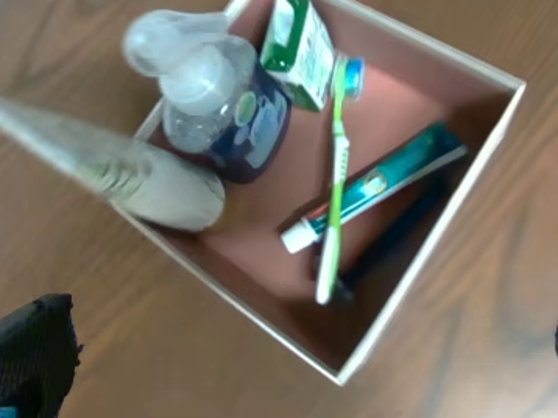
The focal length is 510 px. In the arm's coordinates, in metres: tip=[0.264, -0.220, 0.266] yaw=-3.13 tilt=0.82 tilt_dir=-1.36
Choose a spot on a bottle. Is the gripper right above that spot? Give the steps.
Bottle: pixel (228, 111)
Going straight down, the gripper lands at: (377, 320)
Offset right in the picture ≈ -0.086 m
Offset up in the picture ≈ 0.120 m
Picture right, in the arm's axes = (cos(yaw), sin(yaw)) = (cos(-3.13), sin(-3.13)) = (-1.000, -0.012)
Picture up, in the arm's axes = (-sin(yaw), cos(yaw)) = (0.012, -1.000)
Move = offset right × picture right + offset up × picture up = -0.086 × (-1.000, -0.012) + 0.120 × (0.012, -1.000) = (0.087, -0.119) m
New position = tip + move = (0.264, -0.220) + (0.087, -0.119) = (0.351, -0.339) m
Length of the move = √(0.087² + (-0.119)²) = 0.147 m
Lined up (within 0.02 m)? 0.147 ≥ 0.02, so no
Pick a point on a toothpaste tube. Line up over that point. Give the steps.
Toothpaste tube: pixel (435, 147)
Going straight down, the gripper lands at: (377, 320)
Offset right in the picture ≈ 0.040 m
Offset up in the picture ≈ 0.120 m
Picture right, in the arm's axes = (cos(yaw), sin(yaw)) = (cos(-3.13), sin(-3.13)) = (-1.000, -0.012)
Picture up, in the arm's axes = (-sin(yaw), cos(yaw)) = (0.012, -1.000)
Move = offset right × picture right + offset up × picture up = 0.040 × (-1.000, -0.012) + 0.120 × (0.012, -1.000) = (-0.039, -0.120) m
New position = tip + move = (0.264, -0.220) + (-0.039, -0.120) = (0.225, -0.340) m
Length of the move = √((-0.039)² + (-0.120)²) = 0.126 m
Lined up before moving (within 0.02 m)? 0.126 ≥ 0.02, so no
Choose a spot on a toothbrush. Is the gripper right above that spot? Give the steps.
Toothbrush: pixel (349, 69)
Going straight down, the gripper lands at: (377, 320)
Offset right in the picture ≈ -0.020 m
Offset up in the picture ≈ 0.182 m
Picture right, in the arm's axes = (cos(yaw), sin(yaw)) = (cos(-3.13), sin(-3.13)) = (-1.000, -0.012)
Picture up, in the arm's axes = (-sin(yaw), cos(yaw)) = (0.012, -1.000)
Move = offset right × picture right + offset up × picture up = -0.020 × (-1.000, -0.012) + 0.182 × (0.012, -1.000) = (0.022, -0.182) m
New position = tip + move = (0.264, -0.220) + (0.022, -0.182) = (0.286, -0.402) m
Length of the move = √(0.022² + (-0.182)²) = 0.183 m
Lined up (within 0.02 m)? 0.183 ≥ 0.02, so no
